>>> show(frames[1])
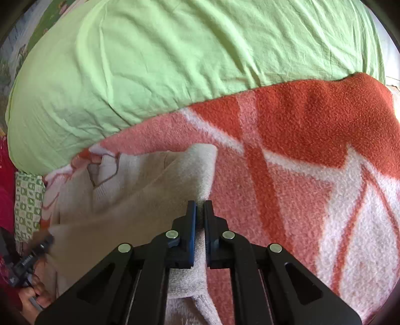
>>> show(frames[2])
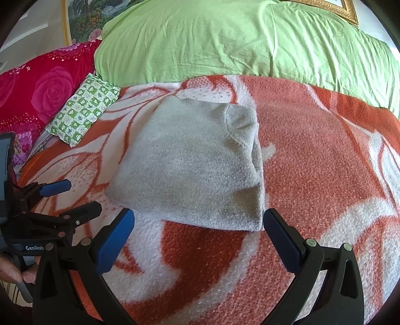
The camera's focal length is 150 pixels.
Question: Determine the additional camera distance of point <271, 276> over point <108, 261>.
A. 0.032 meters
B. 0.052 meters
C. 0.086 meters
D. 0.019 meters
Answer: B

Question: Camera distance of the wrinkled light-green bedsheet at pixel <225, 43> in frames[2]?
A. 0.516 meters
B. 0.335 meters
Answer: B

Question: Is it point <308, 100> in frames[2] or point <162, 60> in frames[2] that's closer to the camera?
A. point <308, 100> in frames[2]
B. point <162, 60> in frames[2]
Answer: A

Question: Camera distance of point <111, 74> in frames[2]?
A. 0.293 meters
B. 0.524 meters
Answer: B

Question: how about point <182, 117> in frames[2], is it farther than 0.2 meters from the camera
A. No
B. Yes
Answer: B

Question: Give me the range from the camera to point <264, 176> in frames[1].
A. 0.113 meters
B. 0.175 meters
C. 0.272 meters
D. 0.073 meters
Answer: B

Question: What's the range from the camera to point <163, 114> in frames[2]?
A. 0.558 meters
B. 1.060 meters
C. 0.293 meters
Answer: C

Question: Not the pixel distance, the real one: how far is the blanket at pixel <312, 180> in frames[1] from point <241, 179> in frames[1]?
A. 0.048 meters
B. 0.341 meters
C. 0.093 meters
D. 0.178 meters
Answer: C

